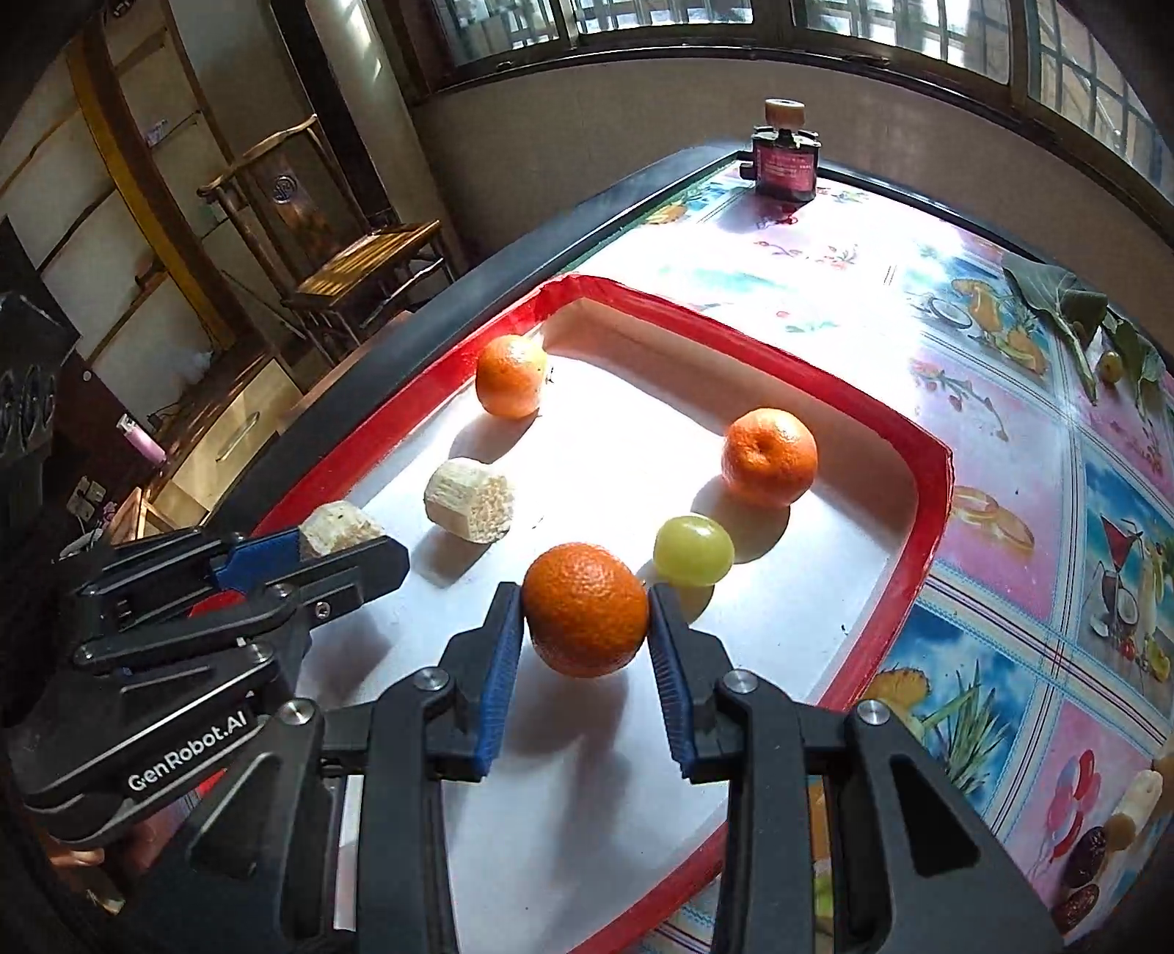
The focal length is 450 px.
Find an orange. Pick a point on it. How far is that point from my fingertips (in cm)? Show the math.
Where the fingertips would meet: at (585, 607), depth ≈ 12.9 cm
Orange: at (585, 604), depth ≈ 10.5 cm
Ahead = object depth - fingertip depth = 10.5 - 12.9 = -2.4 cm
Right of the fingertips ≈ 0.0 cm
Down from the fingertips ≈ -0.8 cm
Total distance = √(ahead² + right² + down²) = √((-2.4)² + 0.0² + (-0.8)²) = 2.5 cm
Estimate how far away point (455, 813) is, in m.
0.117
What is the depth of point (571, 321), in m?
0.228
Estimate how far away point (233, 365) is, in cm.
128.3
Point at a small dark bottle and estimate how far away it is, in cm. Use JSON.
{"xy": [784, 166], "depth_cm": 27.7}
